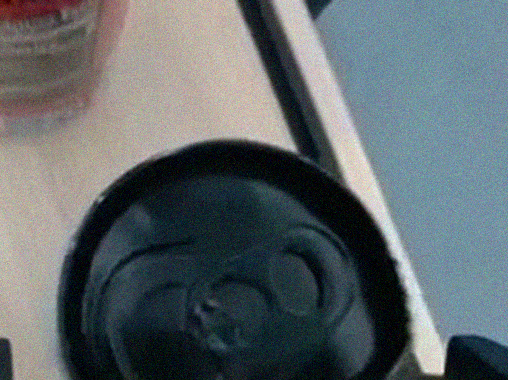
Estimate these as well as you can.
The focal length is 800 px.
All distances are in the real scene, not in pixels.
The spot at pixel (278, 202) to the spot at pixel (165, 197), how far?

Approx. 18 mm

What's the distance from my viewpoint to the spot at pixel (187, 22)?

Approx. 298 mm

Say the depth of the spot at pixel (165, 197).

Approx. 123 mm

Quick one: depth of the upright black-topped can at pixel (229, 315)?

Approx. 121 mm

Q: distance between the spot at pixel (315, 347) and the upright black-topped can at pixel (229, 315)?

Approx. 14 mm

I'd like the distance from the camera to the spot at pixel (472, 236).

Approx. 1302 mm

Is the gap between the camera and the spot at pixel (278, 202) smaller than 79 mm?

No

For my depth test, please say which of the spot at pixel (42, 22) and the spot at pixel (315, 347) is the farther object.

The spot at pixel (42, 22)

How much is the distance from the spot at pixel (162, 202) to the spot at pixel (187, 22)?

Approx. 186 mm

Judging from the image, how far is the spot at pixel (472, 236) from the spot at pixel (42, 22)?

Approx. 1195 mm

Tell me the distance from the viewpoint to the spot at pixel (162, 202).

Approx. 123 mm

